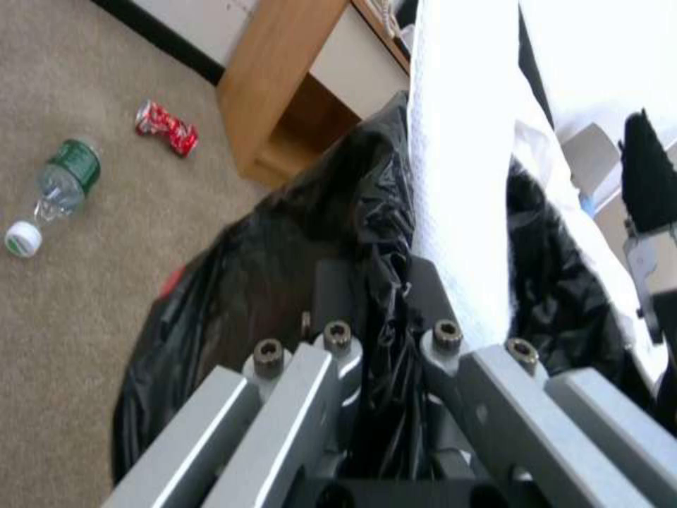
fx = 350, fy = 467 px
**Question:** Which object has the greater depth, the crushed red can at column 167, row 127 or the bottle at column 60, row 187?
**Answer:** crushed red can

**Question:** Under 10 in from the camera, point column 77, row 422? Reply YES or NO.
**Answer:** NO

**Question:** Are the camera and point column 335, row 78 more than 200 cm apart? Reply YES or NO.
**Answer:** NO

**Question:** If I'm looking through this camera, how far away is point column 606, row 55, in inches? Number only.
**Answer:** 61.2

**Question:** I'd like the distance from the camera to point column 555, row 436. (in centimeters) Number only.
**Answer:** 6.1

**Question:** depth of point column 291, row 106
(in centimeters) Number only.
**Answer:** 104.9

